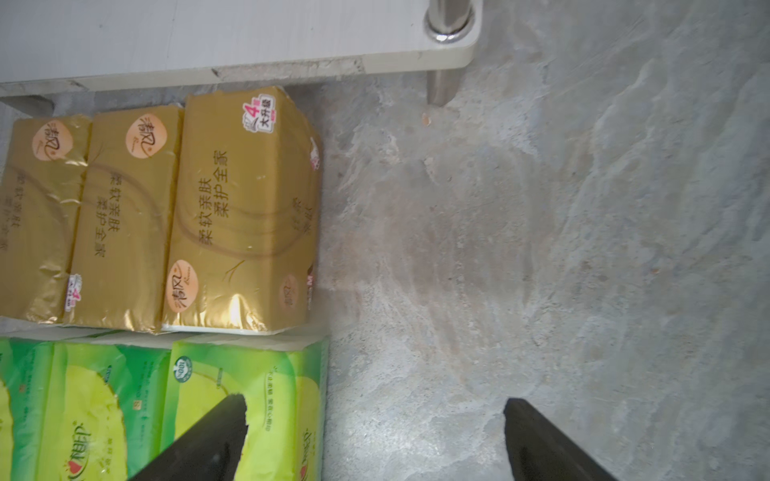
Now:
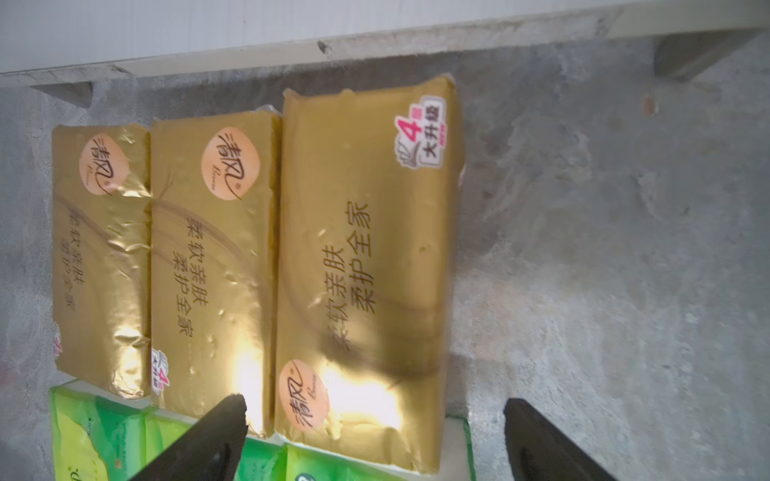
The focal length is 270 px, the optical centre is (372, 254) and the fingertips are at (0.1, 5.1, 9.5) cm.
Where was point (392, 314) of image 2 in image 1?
[239, 217]
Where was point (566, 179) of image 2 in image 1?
[386, 163]
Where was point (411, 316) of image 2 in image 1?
[252, 218]
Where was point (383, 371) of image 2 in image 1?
[233, 255]
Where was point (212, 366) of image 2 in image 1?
[117, 277]
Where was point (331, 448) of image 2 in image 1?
[199, 323]
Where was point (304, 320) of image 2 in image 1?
[185, 230]
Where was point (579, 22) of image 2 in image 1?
[345, 63]
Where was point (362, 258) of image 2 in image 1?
[221, 183]
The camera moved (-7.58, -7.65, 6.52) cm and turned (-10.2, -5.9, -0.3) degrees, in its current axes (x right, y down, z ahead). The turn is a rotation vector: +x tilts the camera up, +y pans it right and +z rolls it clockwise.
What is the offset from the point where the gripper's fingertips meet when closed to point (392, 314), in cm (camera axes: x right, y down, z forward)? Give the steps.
Same point in image 1: (239, 217)
Lens distortion: small
Without the rotation = (239, 217) rotated by (10.2, 5.9, 0.3) degrees = (268, 168)
Disparity in y = 168 - 314 = -146 px
Pixels from centre = 168 - 254 = -86 px
Depth = (focal length * move down - pixels from centre * move ahead) / disparity = (270 * (-7.65) - (-86) * 6.52) / (-146) = (-2065.5 - (-560.72)) / (-146) = -1504.78 / (-146) = 10.3 cm
Right of the camera: about 0.7 cm
Down from the camera: about 2.1 cm
From the fingertips = (right, down, depth) - fingertips = (0.7, 2.1, 10.3) - (0.1, 5.1, 9.5) = (0.6, -3.0, 0.8) cm
Between the fingers? no
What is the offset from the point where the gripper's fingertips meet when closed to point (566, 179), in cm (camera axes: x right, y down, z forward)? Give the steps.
Same point in image 1: (386, 163)
Lens distortion: small
Without the rotation = (386, 163) rotated by (10.2, 5.9, 0.3) degrees = (417, 104)
Disparity in x = 417 - 566 = -149 px
Pixels from centre = 417 - 372 = 45 px
Depth = (focal length * move right - pixels from centre * move ahead) / disparity = (270 * (-7.58) - 45 * 6.52) / (-149) = (-2046.6 - 293.4) / (-149) = -2340 / (-149) = 15.7 cm
Right of the camera: about 11.3 cm
Down from the camera: about -4.1 cm
From the fingertips = (right, down, depth) - fingertips = (11.3, -4.1, 15.7) - (0.1, 5.1, 9.5) = (11.2, -9.2, 6.2) cm
Between the fingers? no
